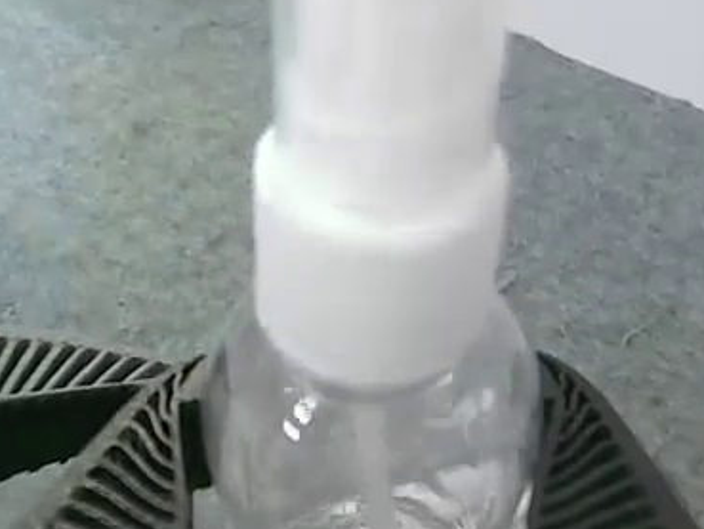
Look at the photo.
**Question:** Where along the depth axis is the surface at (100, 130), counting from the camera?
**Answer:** Maybe 44.3 cm.

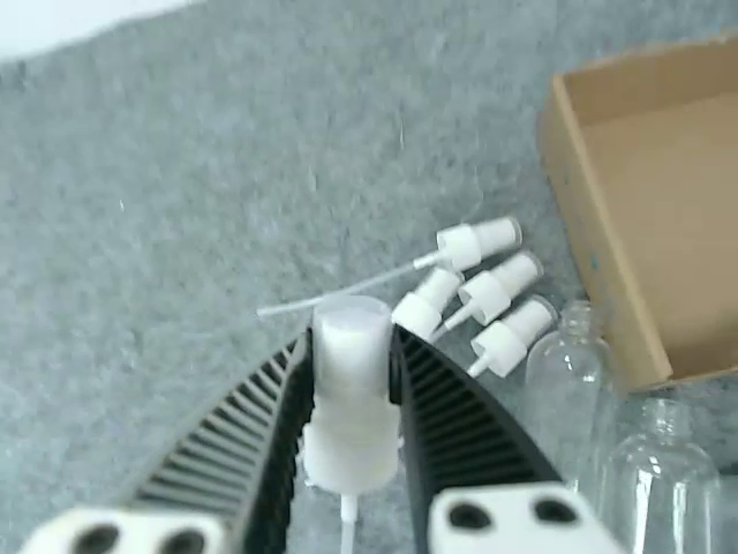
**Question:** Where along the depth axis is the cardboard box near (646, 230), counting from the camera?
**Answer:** Maybe 29.9 cm.

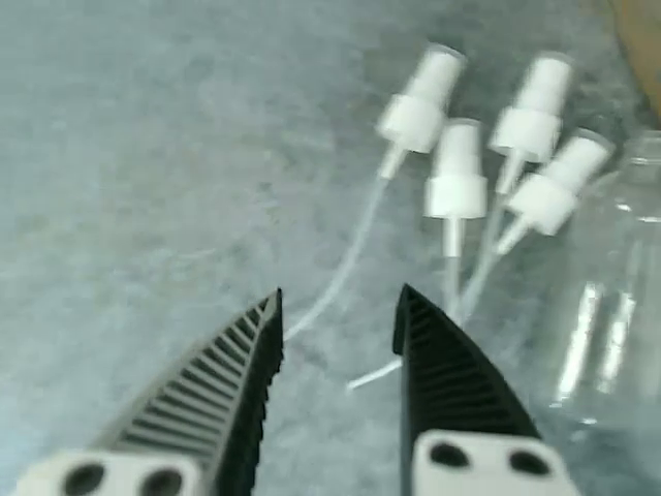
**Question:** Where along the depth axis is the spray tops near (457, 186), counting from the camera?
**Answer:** Maybe 20.5 cm.

